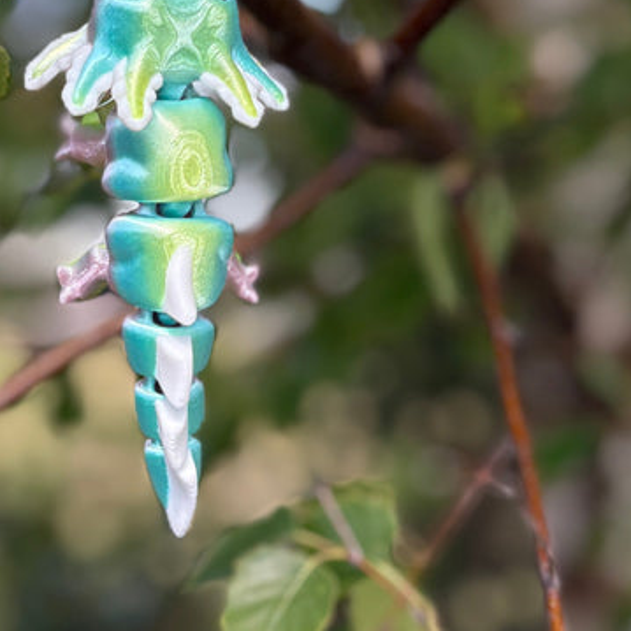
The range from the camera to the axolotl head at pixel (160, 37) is 291mm.
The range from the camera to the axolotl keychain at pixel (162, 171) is 290mm.
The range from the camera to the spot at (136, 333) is 293mm.
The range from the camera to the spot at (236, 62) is 303mm.
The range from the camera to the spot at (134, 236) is 289mm.
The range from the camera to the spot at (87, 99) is 287mm.
